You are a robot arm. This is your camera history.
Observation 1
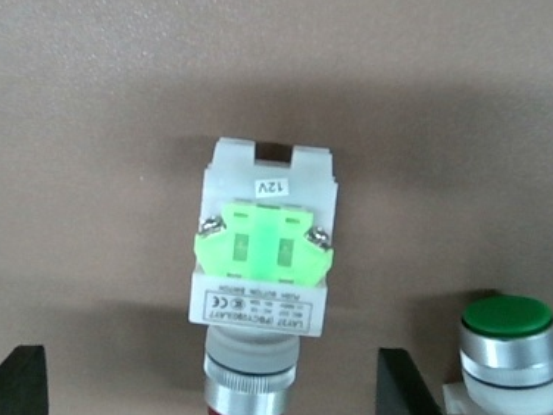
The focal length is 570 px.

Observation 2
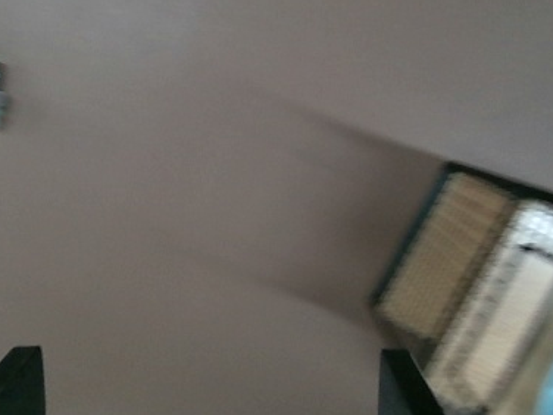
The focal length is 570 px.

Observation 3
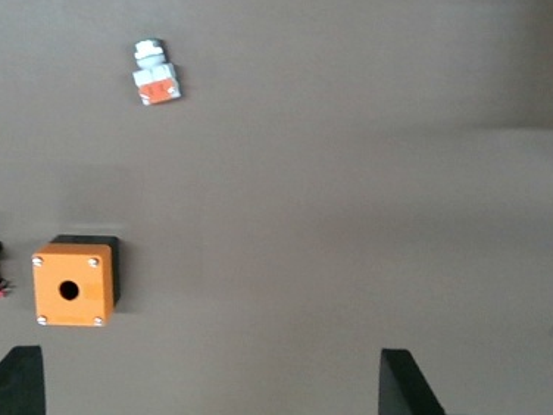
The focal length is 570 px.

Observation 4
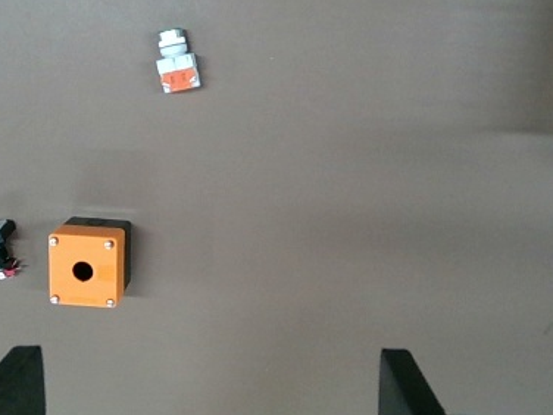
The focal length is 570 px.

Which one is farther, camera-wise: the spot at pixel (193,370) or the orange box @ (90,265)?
the spot at pixel (193,370)
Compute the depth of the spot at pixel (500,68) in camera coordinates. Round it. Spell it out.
sixty centimetres
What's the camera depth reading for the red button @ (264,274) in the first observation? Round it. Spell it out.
sixteen centimetres
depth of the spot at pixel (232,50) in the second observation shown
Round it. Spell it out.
fifty-two centimetres
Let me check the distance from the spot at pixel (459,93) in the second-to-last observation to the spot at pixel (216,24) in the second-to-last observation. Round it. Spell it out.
twenty-six centimetres
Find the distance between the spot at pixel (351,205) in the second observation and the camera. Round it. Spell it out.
fifty-five centimetres
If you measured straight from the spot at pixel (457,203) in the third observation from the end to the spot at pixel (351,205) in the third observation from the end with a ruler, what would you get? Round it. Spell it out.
ten centimetres
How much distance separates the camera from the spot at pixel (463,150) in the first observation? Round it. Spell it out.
eighteen centimetres
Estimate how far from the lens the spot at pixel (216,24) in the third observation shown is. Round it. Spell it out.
fifty-seven centimetres
